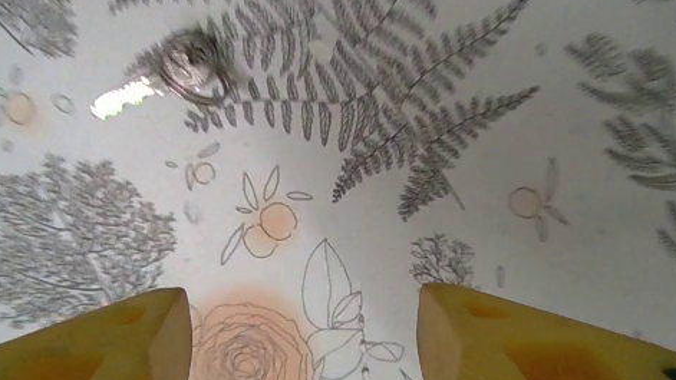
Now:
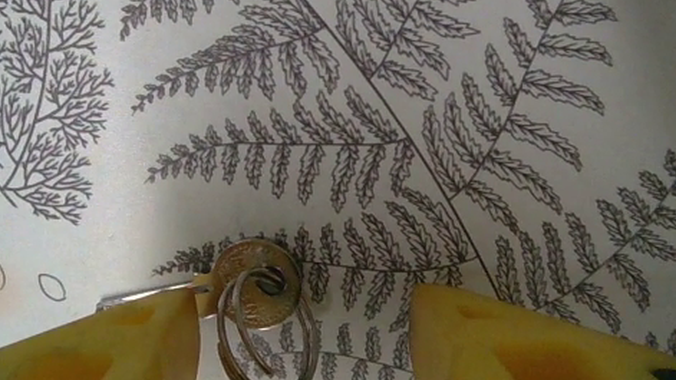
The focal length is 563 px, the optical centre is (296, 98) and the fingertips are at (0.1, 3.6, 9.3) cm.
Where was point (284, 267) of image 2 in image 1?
[204, 47]
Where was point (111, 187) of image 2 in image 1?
[91, 25]
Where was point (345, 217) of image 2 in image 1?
[234, 4]
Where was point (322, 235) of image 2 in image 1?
[222, 20]
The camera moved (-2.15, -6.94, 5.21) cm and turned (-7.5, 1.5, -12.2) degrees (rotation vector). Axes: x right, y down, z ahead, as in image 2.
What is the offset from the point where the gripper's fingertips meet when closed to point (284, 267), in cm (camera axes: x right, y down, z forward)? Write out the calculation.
Same point in image 1: (204, 47)
Lens distortion: small
With the camera's turn undone = (204, 47) rotated by (7.5, -1.5, 12.2) degrees = (208, -49)
Shift in y = -49 - 267 = -316 px
Pixels from centre = -49 - 98 = -147 px
Depth = (focal length * move down - pixels from centre * move ahead) / shift = (563 * (-6.94) - (-147) * 5.21) / (-316) = (-3907.22 - (-765.87)) / (-316) = -3141.35 / (-316) = 9.9 cm
Right of the camera = (x - centre x) * depth / focal length = (284 - 296) * 9.9 / 563 = -0.2 cm
Down from the camera = (y - centre y) * depth / focal length = (267 - 98) * 9.9 / 563 = 3.0 cm
From the fingertips = (right, down, depth) - fingertips = (-0.2, 3.0, 9.9) - (0.1, 3.6, 9.3) = (-0.3, -0.6, 0.6) cm
If I closed now, would that point be between the fingertips? maybe
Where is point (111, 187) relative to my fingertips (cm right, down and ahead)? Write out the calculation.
Same point in image 1: (91, 25)
Lens distortion: small
With the camera's turn undone = (91, 25) rotated by (7.5, -1.5, 12.2) degrees = (96, -98)
Shift in y = -98 - 187 = -285 px
Pixels from centre = -98 - 98 = -196 px
Depth = (focal length * move down - pixels from centre * move ahead) / shift = (563 * (-6.94) - (-196) * 5.21) / (-285) = (-3907.22 - (-1021.16)) / (-285) = -2886.06 / (-285) = 10.1 cm
Right of the camera = (x - centre x) * depth / focal length = (111 - 296) * 10.1 / 563 = -3.3 cm
Down from the camera = (y - centre y) * depth / focal length = (187 - 98) * 10.1 / 563 = 1.6 cm
From the fingertips = (right, down, depth) - fingertips = (-3.3, 1.6, 10.1) - (0.1, 3.6, 9.3) = (-3.4, -2.0, 0.8) cm
If I closed now, would that point be between the fingertips? no
